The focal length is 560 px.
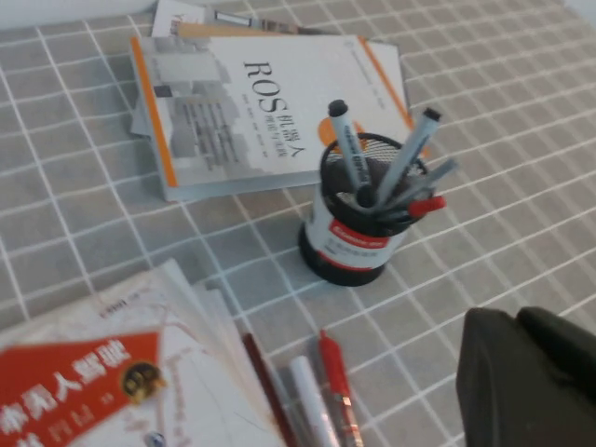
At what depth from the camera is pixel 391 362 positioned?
447 millimetres

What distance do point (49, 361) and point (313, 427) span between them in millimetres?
181

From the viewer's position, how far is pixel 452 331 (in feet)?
1.56

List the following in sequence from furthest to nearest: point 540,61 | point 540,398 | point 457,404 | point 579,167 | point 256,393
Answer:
point 540,61, point 579,167, point 457,404, point 256,393, point 540,398

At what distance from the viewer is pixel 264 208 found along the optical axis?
51.1 centimetres

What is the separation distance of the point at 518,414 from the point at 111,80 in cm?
56.0

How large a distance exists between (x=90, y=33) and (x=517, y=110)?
48.7 cm

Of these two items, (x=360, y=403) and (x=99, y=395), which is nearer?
(x=99, y=395)

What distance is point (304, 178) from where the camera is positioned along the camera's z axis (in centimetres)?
52.7

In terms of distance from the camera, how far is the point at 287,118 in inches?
21.61

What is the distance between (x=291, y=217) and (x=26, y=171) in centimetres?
22.8

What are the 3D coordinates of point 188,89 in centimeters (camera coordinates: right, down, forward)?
(-9.9, -13.5, 54.1)

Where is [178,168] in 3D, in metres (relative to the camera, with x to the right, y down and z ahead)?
(-0.098, -0.054, 0.487)

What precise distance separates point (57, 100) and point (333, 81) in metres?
0.27

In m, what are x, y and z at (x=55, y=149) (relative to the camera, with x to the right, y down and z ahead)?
(-0.207, -0.072, 0.498)

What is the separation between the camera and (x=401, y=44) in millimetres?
703

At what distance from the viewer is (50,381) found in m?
0.35

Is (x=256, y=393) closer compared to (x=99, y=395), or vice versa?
(x=99, y=395)

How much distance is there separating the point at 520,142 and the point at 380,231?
309mm

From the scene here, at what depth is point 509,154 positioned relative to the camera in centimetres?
62.5

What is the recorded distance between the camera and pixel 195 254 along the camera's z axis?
1.532ft

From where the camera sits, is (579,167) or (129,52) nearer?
(129,52)

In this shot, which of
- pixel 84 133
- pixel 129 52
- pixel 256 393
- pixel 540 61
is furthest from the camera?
pixel 540 61
